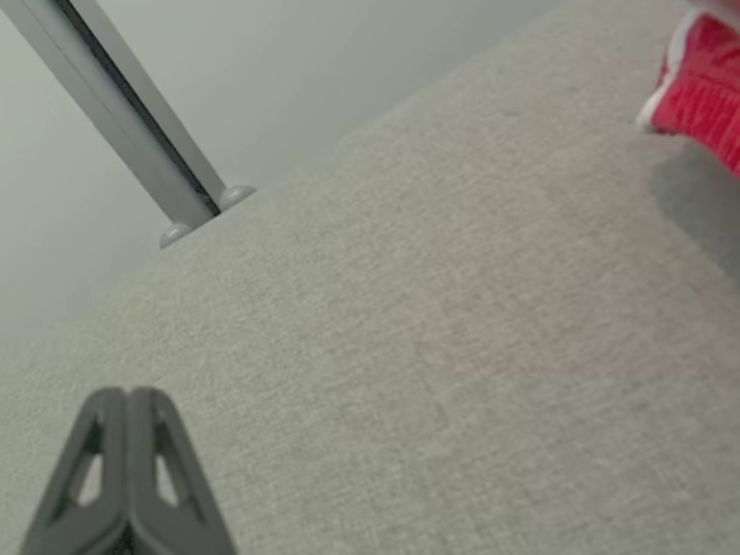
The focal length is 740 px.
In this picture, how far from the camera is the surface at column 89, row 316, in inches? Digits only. 15.8
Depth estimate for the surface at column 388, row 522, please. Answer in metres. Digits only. 0.208
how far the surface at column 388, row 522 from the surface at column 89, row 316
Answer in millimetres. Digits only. 256
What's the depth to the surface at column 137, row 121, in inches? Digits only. 26.3
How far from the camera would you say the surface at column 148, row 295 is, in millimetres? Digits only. 386
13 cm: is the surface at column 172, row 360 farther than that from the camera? Yes
